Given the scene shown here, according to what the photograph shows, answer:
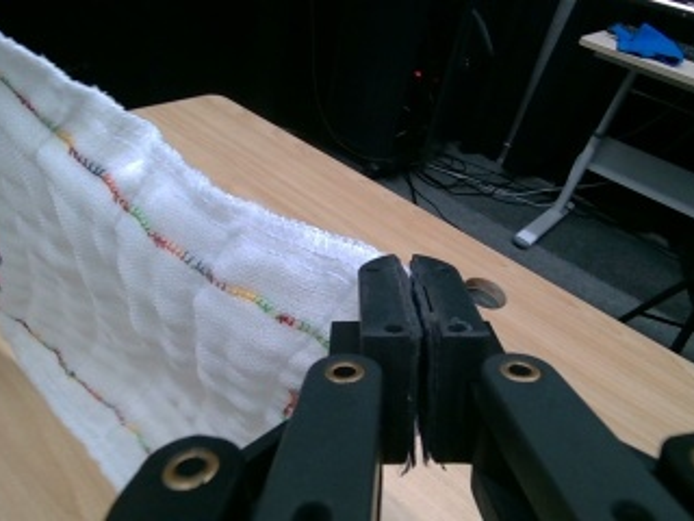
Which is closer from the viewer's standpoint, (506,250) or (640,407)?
(640,407)

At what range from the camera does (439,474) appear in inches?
13.48

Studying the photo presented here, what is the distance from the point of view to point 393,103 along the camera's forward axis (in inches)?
69.87

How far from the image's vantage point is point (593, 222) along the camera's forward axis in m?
2.061

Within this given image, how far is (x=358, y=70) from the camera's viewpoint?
171.0 cm

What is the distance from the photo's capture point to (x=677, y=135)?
5.772ft

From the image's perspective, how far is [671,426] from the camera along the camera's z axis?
416mm

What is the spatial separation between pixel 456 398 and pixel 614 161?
6.831 ft

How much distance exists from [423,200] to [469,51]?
705 millimetres

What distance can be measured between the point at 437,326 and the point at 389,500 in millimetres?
288

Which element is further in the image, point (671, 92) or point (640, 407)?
point (671, 92)

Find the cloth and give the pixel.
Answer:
(92, 285)

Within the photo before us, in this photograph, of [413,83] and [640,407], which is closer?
[640,407]

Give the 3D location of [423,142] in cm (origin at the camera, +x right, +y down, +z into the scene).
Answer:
(33.5, -51.1, 202.3)

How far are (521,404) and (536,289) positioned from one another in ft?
1.680

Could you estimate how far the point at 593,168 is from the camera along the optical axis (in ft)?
6.031

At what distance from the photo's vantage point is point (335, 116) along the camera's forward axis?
6.152 feet

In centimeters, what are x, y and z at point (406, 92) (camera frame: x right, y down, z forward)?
(22.9, -64.2, 178.8)
